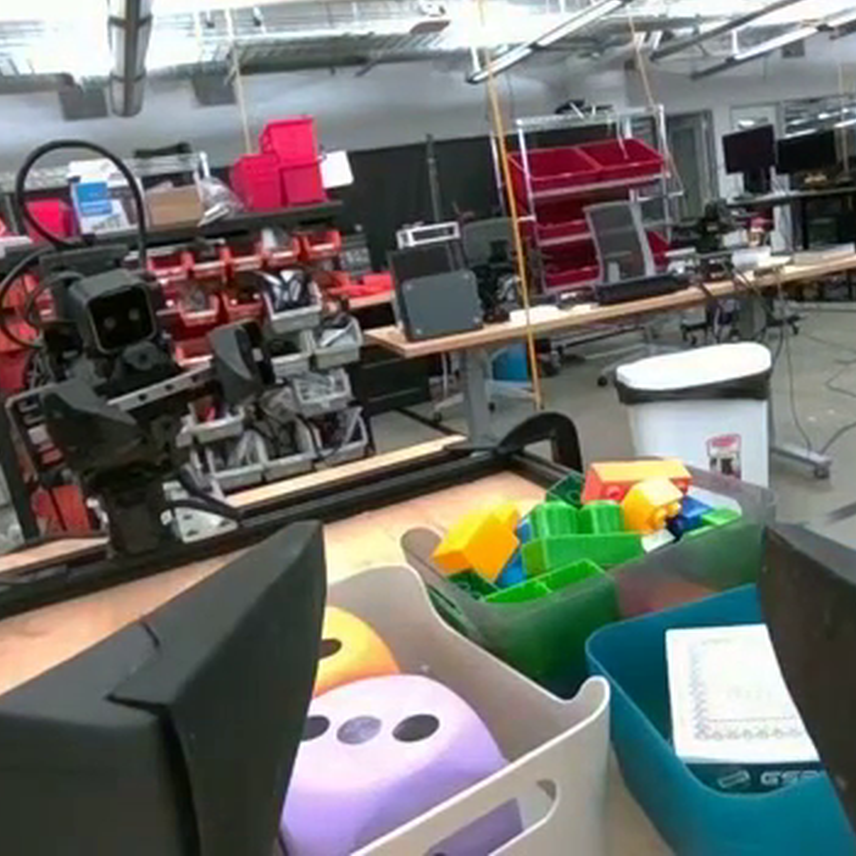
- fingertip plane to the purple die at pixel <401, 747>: 125 millimeters
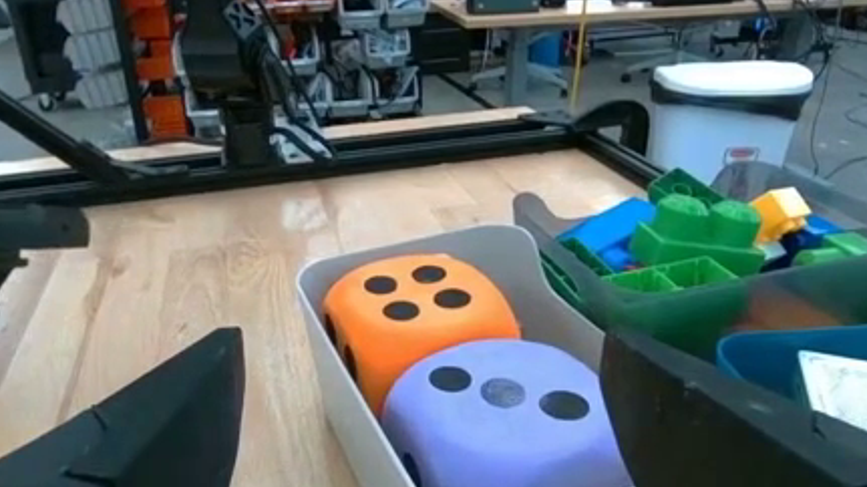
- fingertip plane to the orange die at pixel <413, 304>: 180 millimeters
